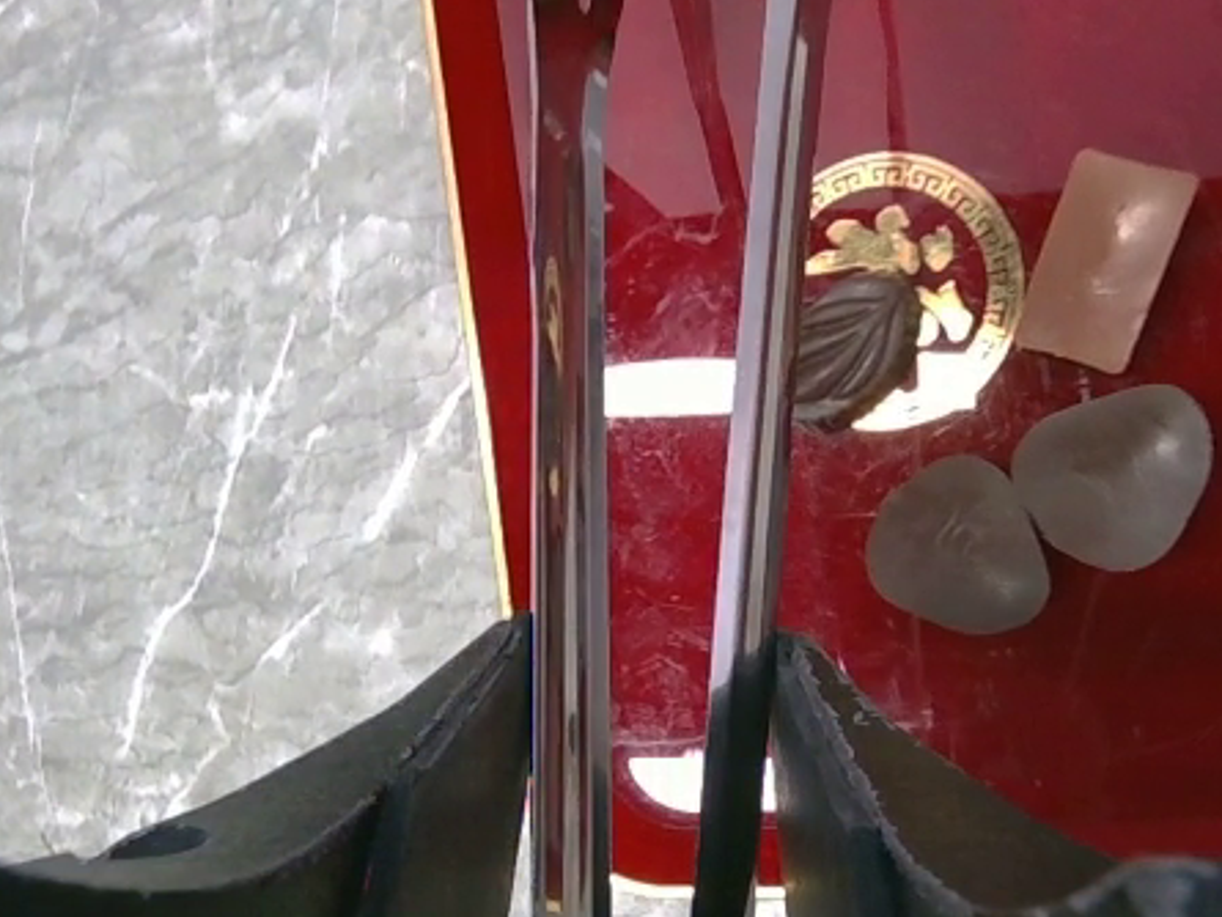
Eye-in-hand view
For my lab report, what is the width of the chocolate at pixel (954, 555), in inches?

About 1.2 inches

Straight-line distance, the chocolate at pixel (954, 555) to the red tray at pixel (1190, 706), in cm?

About 5.8 centimeters

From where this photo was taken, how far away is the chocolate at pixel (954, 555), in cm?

About 19.8 centimeters

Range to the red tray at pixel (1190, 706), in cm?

About 20.7 centimeters

